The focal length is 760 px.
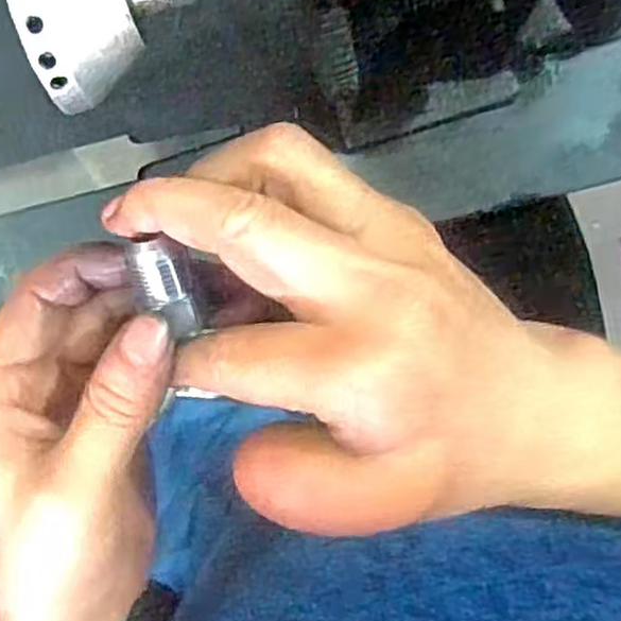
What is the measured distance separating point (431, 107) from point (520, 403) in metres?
0.208

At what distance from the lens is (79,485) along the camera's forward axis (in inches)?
7.84

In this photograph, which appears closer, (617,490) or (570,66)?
(617,490)

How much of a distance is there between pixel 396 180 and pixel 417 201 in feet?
0.048

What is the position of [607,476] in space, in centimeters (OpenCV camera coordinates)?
(8.1, 4.7, 23.6)

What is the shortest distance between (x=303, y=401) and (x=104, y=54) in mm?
115

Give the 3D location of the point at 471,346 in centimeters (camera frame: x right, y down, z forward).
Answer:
(3.7, 0.9, 19.8)

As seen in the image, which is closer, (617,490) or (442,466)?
(442,466)

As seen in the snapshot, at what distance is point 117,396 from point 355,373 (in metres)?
0.069

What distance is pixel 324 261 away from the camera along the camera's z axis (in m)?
0.189

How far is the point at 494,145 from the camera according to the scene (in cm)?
38.9

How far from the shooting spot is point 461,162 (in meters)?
0.390

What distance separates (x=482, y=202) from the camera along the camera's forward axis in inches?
15.54

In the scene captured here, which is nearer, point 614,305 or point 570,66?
point 570,66

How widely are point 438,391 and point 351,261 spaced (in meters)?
0.037

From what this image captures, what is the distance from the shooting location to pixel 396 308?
183mm

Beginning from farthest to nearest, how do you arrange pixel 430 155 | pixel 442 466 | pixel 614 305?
pixel 614 305, pixel 430 155, pixel 442 466

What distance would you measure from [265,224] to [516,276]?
372 millimetres

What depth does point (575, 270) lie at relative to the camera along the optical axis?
1.792 feet

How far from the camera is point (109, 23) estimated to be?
20.9 cm

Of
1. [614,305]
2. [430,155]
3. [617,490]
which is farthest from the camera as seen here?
[614,305]

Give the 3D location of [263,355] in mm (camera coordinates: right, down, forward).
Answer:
(-13, 11, 193)

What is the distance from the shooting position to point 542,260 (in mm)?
536
